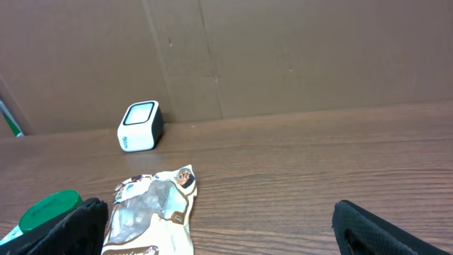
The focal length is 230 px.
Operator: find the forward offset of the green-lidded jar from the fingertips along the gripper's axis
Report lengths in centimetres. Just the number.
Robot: 15.4
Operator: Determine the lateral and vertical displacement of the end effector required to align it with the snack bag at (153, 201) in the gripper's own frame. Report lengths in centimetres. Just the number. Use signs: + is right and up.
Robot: -10.9, -17.6
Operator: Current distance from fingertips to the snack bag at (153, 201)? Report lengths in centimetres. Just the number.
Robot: 28.4
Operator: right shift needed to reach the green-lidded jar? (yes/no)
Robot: no
